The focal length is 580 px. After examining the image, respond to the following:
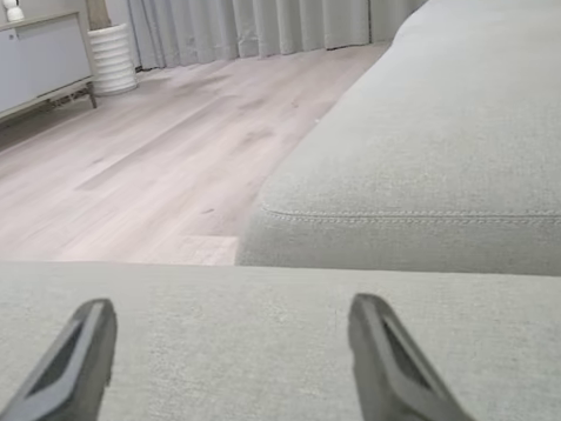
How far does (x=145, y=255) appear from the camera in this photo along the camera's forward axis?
1.298 m

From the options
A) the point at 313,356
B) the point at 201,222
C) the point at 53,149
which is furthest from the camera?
the point at 53,149

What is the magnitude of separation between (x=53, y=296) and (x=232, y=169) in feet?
4.637

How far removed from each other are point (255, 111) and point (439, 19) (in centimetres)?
110.2

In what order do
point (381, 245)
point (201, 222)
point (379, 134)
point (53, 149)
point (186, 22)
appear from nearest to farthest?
point (381, 245) → point (379, 134) → point (201, 222) → point (53, 149) → point (186, 22)

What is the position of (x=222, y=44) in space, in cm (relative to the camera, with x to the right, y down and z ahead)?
(-39.2, -109.9, 395.9)

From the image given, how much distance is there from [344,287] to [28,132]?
2.838 m

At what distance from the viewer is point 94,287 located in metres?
0.394

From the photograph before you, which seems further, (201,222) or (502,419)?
(201,222)

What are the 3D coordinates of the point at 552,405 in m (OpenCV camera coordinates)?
(0.105, 0.076, 0.227)

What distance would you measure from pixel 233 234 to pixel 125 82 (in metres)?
2.408

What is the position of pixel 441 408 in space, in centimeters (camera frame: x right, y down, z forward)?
(2.2, 2.8, 8.0)

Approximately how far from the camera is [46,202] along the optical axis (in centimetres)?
176.9

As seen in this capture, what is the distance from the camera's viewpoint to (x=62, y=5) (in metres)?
3.421

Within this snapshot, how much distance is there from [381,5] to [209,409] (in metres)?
3.648

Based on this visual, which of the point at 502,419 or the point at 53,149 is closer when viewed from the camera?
the point at 502,419

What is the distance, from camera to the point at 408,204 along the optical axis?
0.546 m

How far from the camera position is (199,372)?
272 mm

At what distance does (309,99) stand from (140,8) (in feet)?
6.691

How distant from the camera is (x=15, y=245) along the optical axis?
1.476m

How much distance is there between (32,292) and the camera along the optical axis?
1.309 feet

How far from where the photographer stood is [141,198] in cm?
167.9

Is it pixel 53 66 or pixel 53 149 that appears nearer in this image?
pixel 53 149
